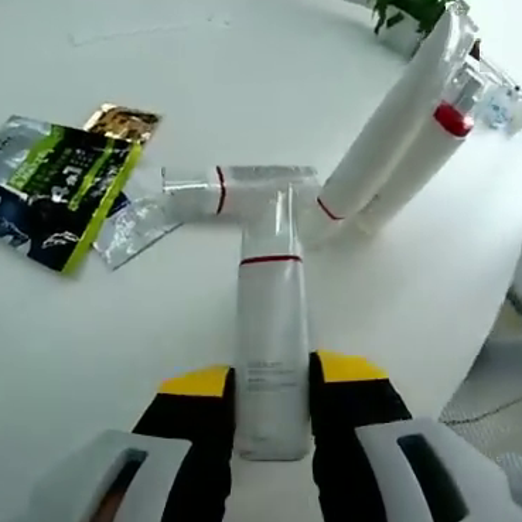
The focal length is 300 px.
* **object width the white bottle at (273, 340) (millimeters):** 26
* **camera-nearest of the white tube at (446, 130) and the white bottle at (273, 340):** white bottle
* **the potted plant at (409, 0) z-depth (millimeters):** 590
